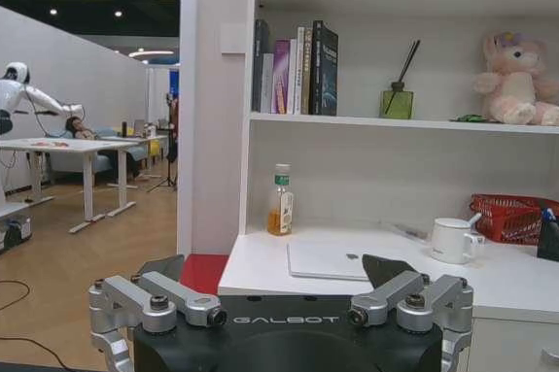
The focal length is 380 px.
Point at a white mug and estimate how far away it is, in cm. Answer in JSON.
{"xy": [454, 244], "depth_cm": 89.3}
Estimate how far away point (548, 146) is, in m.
1.18
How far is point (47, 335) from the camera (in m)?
1.78
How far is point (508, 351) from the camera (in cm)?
71.0
